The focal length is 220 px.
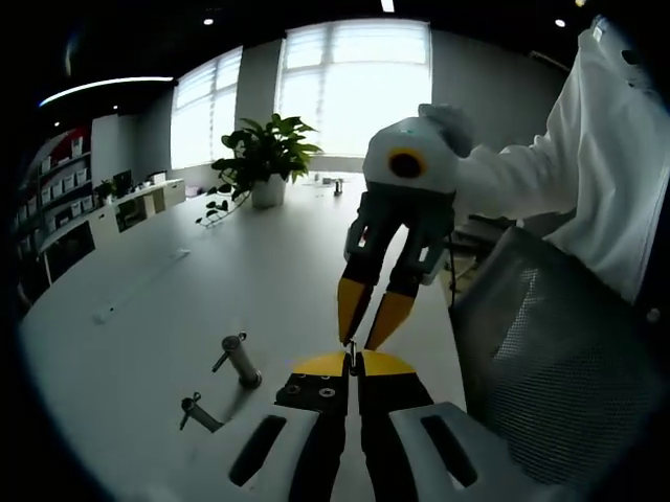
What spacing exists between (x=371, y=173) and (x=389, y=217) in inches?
1.56

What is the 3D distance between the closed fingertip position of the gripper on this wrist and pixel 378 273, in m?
0.073

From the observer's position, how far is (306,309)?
311 mm

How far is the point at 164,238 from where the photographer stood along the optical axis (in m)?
0.515

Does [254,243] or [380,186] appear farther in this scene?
[254,243]

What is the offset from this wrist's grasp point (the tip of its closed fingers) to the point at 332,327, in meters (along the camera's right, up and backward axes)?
(-0.026, -0.038, -0.166)

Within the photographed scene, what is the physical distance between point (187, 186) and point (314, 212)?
359.7 cm

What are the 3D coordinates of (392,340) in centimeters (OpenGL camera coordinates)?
(5.5, -10.9, -26.4)

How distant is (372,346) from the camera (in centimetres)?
14.4

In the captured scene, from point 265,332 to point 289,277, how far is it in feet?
0.436

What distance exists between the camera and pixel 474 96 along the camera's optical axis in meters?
1.617

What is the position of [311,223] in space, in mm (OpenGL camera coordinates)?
(-110, 94, -640)

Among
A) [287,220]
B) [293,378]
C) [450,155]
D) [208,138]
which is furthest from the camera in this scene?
[208,138]

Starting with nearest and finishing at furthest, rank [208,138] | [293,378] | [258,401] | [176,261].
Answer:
1. [293,378]
2. [258,401]
3. [176,261]
4. [208,138]

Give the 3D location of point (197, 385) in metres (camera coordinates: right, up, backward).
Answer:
(-0.171, -0.147, -0.173)

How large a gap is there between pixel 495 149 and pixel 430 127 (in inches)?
98.29

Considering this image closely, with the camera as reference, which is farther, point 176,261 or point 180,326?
point 176,261

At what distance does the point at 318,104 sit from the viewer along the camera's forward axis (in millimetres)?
2067

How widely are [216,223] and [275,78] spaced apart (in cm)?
245.3

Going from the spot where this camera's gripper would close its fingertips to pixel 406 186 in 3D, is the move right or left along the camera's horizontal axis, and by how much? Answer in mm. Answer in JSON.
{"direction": "right", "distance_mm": 41}

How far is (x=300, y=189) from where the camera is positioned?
109.7 cm

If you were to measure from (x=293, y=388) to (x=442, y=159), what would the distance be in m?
0.158

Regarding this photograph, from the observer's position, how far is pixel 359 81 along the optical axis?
1.863m

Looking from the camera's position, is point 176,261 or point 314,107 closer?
point 176,261

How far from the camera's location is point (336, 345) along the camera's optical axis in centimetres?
25.4

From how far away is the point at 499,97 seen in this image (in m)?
1.518

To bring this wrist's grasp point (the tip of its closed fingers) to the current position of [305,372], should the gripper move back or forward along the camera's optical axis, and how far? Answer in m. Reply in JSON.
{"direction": "back", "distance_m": 0.031}
